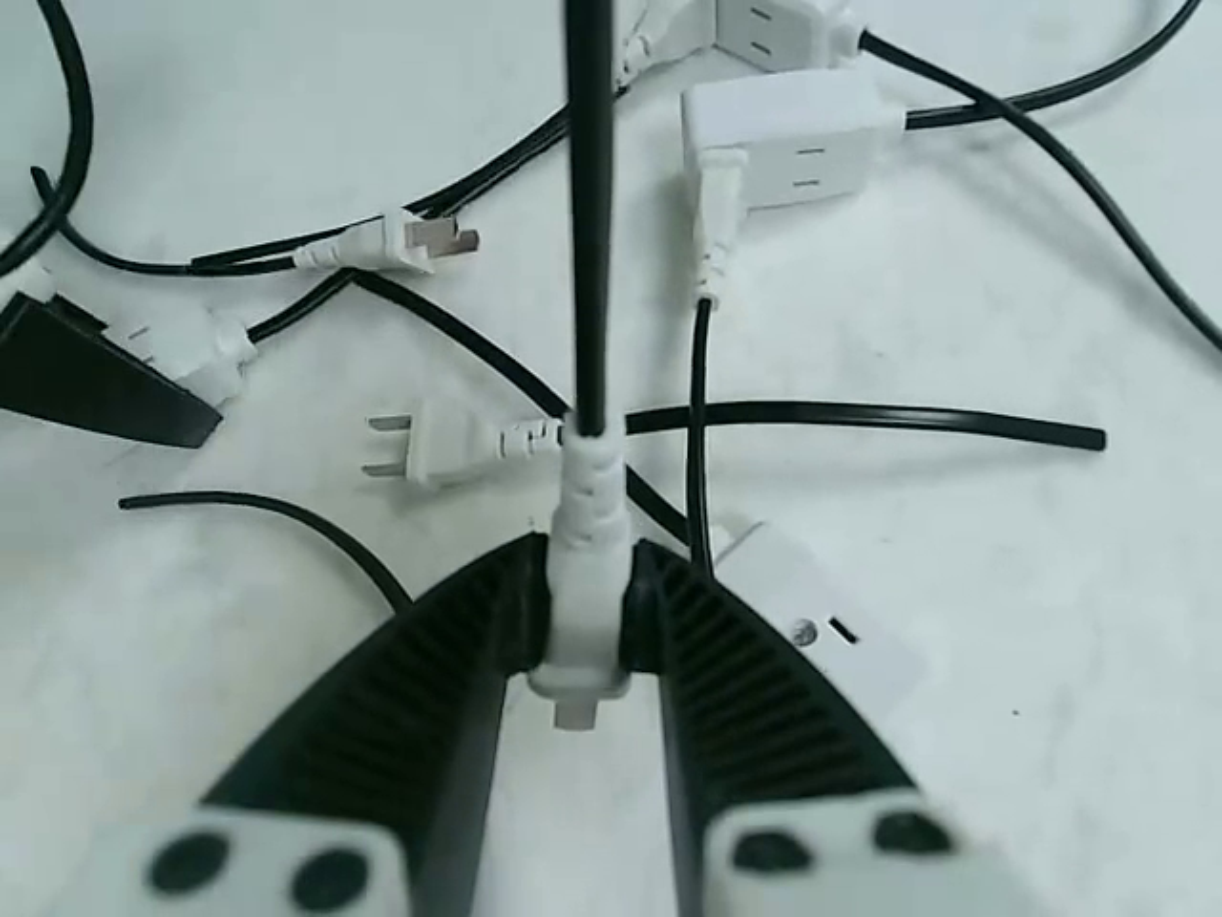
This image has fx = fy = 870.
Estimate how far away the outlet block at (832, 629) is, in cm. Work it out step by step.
True size ≈ 4.5 cm
Edges: (735, 539), (903, 696)
Size in the image = sqrt((903 - 735)^2 + (696 - 539)^2) = 230 px
Distance from the camera = focal length * true size / size in the image = 870 * 4.5 / 230 = 17.0 cm
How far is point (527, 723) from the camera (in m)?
0.201
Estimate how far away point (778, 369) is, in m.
0.221
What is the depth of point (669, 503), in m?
0.212
